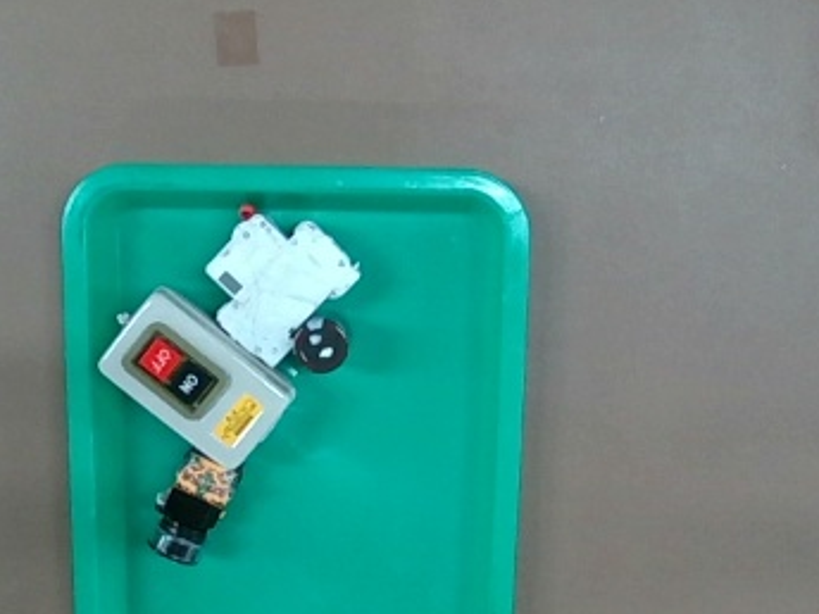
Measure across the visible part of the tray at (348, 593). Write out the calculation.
True span ≈ 26.2 cm
Opposite edges: (69, 438), (519, 445)
Span in pixels = sqrt((519 - 69)^2 + (445 - 438)^2) = 450 px
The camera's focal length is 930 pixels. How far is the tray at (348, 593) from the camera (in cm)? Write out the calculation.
Distance from the camera = focal length * true span / span in pixels = 930 * 26.2 / 450 = 54.1 cm
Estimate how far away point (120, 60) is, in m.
0.528
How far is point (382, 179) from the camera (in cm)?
52.0
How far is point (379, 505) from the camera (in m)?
0.571
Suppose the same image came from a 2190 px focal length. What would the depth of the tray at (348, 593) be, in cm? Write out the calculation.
Distance from the camera = focal length * true span / span in pixels = 2190 * 26.2 / 450 = 127.5 cm
